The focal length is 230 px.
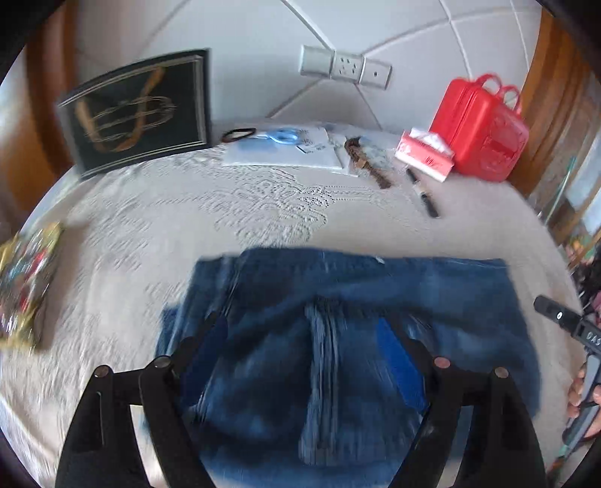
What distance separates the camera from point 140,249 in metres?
0.217

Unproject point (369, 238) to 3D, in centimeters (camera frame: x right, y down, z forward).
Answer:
(8.5, -1.8, 27.0)

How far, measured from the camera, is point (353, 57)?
0.434 m

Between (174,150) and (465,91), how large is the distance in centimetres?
59.4

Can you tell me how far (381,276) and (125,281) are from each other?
258 mm

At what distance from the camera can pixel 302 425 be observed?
4.74 inches

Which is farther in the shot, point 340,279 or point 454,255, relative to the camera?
point 454,255

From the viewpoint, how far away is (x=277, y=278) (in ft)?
0.610

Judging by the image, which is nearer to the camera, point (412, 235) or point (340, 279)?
point (340, 279)

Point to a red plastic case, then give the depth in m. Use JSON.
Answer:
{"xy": [480, 131], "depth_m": 0.324}

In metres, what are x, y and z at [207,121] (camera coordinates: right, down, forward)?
(-0.150, -0.213, 0.309)

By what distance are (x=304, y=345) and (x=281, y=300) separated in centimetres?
3.9

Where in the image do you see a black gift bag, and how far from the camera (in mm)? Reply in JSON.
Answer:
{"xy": [138, 112], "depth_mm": 239}

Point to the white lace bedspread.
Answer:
[262,202]

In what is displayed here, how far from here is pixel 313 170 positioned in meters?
0.337

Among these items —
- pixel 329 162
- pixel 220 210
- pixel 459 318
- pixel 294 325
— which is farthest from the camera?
pixel 329 162

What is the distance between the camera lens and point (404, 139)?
377 mm

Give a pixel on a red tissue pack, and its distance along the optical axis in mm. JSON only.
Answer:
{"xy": [424, 155], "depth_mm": 376}

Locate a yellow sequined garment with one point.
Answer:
(22,293)

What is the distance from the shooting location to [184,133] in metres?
0.307

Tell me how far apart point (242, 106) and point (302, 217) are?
1.498ft

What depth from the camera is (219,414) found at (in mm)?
116

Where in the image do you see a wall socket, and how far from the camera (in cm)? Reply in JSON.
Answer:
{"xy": [346, 67], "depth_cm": 45.8}
